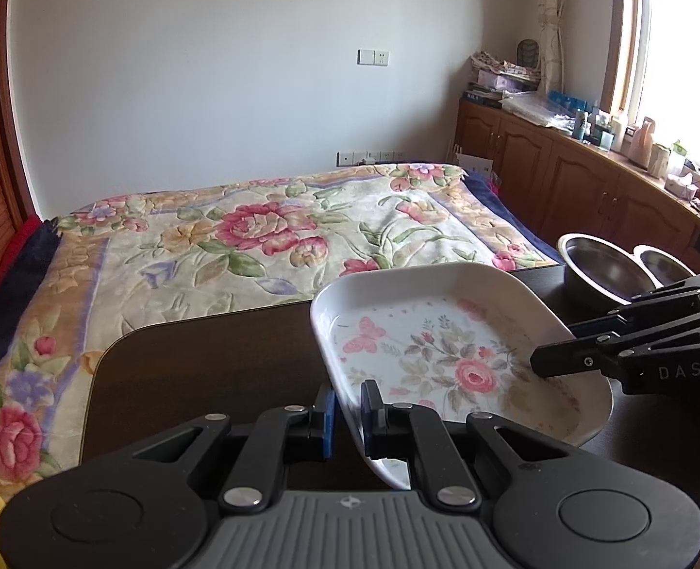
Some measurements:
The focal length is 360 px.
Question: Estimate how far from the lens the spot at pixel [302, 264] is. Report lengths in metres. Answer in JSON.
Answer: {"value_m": 0.81}

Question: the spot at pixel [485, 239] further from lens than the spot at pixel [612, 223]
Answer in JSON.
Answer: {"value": false}

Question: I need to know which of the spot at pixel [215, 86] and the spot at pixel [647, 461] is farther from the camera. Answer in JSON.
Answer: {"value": "spot at pixel [215, 86]"}

